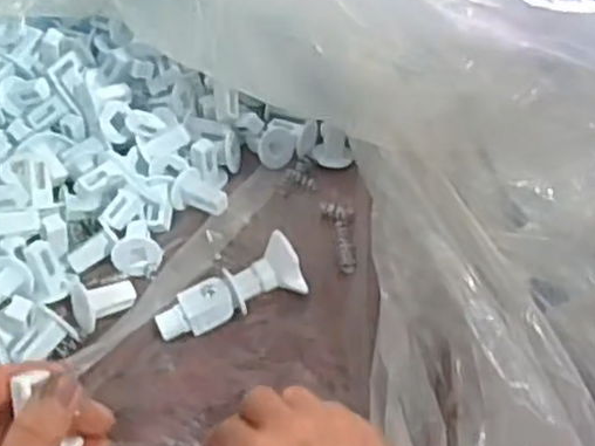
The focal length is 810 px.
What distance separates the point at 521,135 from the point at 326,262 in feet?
0.535

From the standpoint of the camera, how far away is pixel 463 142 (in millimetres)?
543

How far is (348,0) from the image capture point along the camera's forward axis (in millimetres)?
519

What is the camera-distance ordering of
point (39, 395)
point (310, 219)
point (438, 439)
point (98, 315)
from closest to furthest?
point (39, 395) < point (438, 439) < point (98, 315) < point (310, 219)

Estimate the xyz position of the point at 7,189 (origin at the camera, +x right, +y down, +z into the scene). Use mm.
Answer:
(-194, -23, 551)

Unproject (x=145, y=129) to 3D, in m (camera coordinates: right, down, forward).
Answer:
(-0.115, -0.071, 0.613)

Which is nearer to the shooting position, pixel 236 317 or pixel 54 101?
pixel 236 317

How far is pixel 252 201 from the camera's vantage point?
2.000 ft

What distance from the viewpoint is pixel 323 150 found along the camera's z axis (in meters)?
0.633

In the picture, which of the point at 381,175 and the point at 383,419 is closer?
the point at 383,419

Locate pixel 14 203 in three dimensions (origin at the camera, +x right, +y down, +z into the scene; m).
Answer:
(-0.186, -0.014, 0.542)

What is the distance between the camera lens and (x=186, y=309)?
522 mm

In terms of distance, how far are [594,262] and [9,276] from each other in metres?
0.367

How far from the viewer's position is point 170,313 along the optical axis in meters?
0.525

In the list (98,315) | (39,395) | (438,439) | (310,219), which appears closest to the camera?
(39,395)

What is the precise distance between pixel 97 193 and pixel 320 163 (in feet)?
0.555

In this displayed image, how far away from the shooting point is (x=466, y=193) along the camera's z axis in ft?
1.660

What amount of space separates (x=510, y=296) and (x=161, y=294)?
0.229 m

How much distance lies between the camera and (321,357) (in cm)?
51.9

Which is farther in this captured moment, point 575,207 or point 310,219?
point 310,219

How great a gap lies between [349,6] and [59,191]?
24.2 centimetres

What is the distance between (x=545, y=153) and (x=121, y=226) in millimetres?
291

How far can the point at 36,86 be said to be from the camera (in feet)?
2.019
